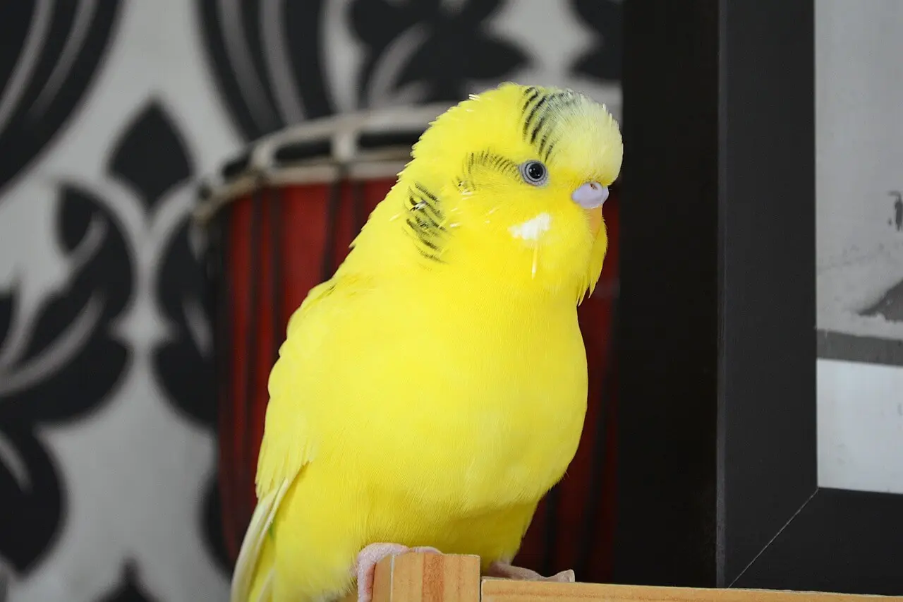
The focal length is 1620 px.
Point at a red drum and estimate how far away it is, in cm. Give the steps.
Position in the image: (300, 250)
Endpoints: (214, 177), (608, 538)
Size in the image = sqrt((608 - 214)^2 + (538 - 177)^2) = 534 px
Physical size ≈ 18.0 cm
Depth = focal length * physical size / size in the image = 1620 * 18.0 / 534 = 54.6 cm
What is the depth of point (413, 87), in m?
0.658
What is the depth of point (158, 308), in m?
0.627
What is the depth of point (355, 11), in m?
0.665
